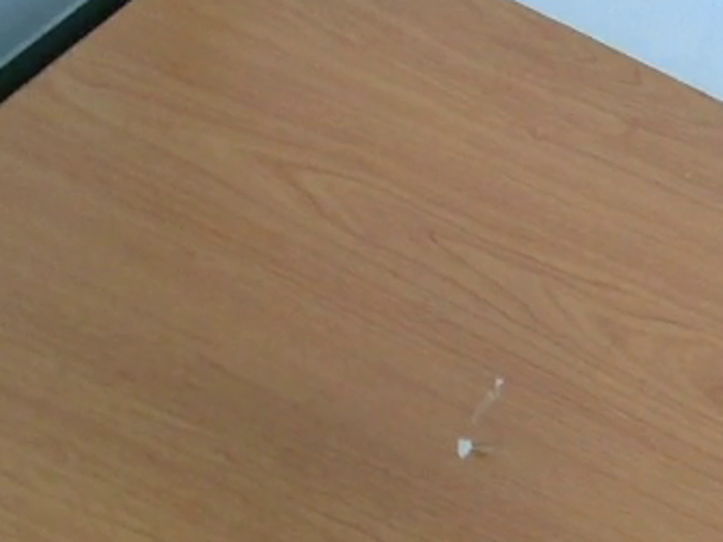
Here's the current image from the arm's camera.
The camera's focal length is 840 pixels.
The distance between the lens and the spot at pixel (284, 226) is 0.346 m.
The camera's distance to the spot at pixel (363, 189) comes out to 0.368 m.
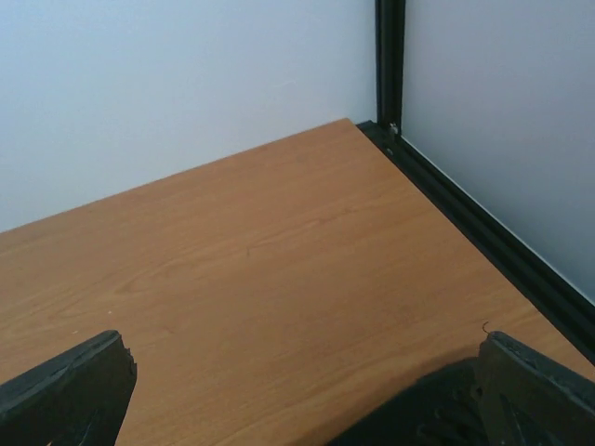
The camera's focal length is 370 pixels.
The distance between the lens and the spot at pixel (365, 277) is 0.345 m.
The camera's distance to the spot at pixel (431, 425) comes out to 0.242 m.
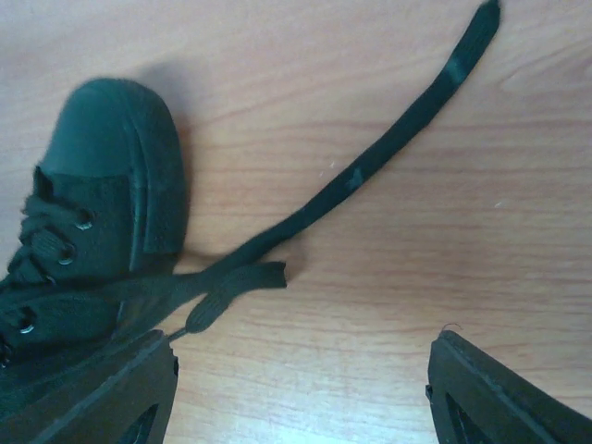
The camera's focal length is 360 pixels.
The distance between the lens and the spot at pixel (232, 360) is 0.168 m.
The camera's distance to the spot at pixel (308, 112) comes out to 0.169 m.
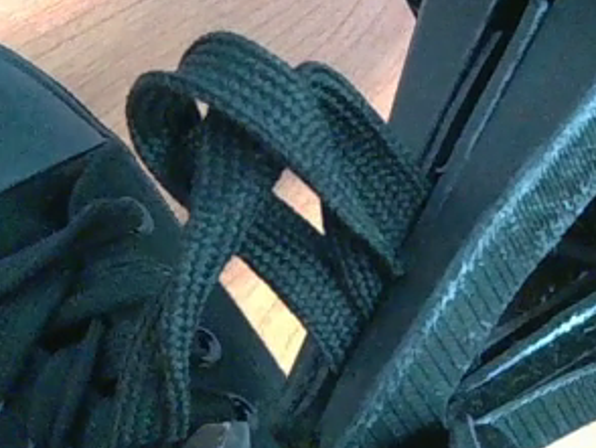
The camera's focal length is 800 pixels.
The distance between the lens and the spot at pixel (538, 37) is 0.096 m.
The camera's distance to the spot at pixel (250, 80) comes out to 0.084 m.
